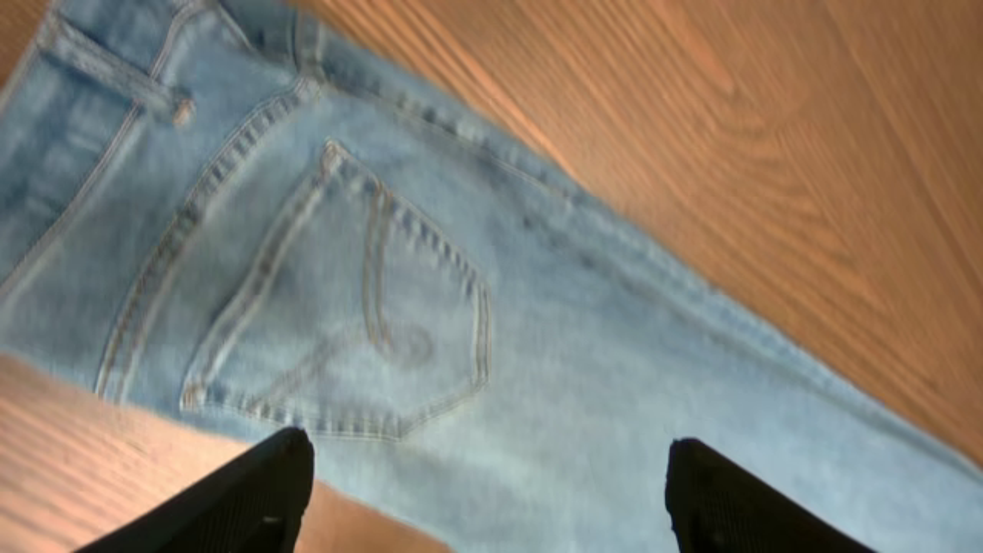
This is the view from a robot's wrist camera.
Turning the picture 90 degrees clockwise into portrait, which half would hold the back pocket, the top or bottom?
Top

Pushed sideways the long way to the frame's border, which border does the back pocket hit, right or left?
Right

